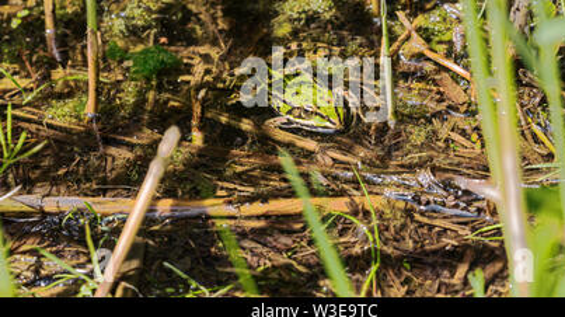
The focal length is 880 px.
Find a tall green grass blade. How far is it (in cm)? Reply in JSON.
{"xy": [318, 232], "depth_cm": 46.6}
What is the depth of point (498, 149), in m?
0.443
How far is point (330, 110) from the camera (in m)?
0.660
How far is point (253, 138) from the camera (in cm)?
64.5
